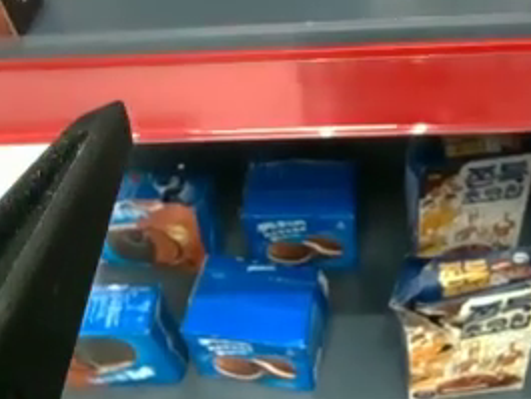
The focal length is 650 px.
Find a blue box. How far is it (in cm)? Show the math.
Pixel: (259, 303)
Edge pixels: (246, 380), (262, 265)
Span in pixels = sqrt((262 - 246)^2 + (380 - 265)^2) = 116 px
Physical span: about 10.6 cm
Distance = focal length * physical span / span in pixels = 650 * 10.6 / 116 = 59.4 cm
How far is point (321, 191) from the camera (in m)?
0.65
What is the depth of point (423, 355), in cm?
52.5
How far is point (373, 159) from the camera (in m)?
0.73
